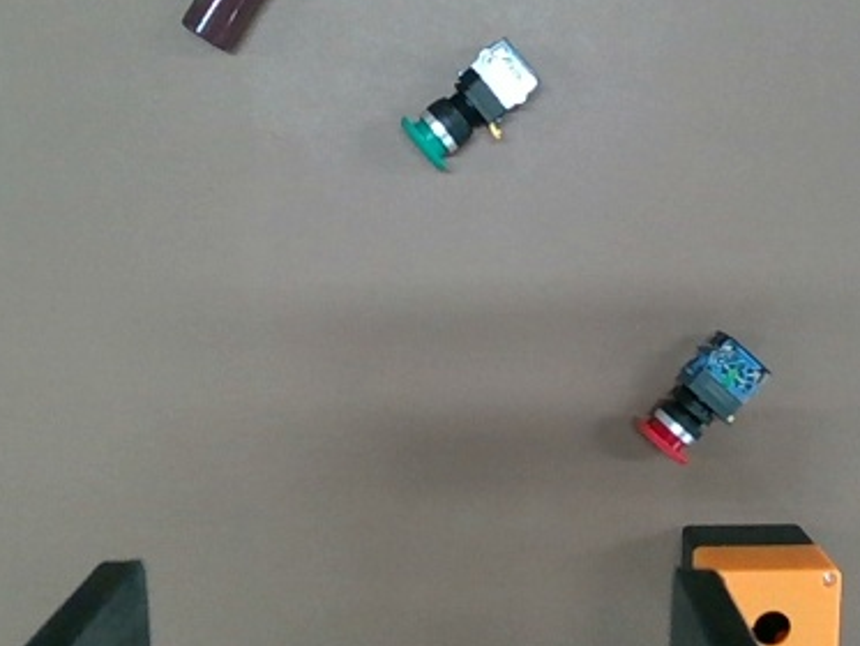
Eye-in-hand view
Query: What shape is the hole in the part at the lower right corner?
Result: Round
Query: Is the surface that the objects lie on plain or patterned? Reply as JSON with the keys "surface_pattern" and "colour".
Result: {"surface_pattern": "plain", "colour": "grey-brown"}
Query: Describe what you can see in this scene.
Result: Two push-button switches with mushroom-shaped caps, one green and one red, lie on a plain grey-brown surface. Part of a dark reddish-brown cylindrical object shows at the top edge. Dark gripper fingers reach in at the bottom, with an orange block-like part at the lower right.
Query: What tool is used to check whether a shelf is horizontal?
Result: A spirit level
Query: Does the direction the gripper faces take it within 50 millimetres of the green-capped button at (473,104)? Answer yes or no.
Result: no
